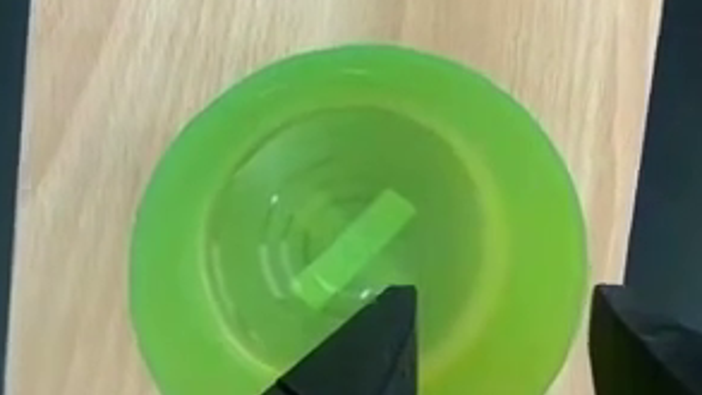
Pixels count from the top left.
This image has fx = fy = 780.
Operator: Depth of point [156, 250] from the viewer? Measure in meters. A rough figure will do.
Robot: approximately 0.23 m
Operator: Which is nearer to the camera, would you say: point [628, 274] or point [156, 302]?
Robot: point [156, 302]
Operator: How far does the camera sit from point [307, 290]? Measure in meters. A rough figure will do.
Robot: approximately 0.25 m
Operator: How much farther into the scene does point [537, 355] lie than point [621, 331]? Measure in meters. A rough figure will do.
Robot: approximately 0.14 m
